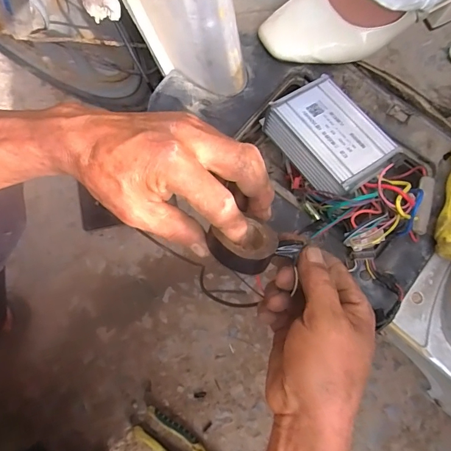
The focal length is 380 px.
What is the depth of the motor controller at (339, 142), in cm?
33.7
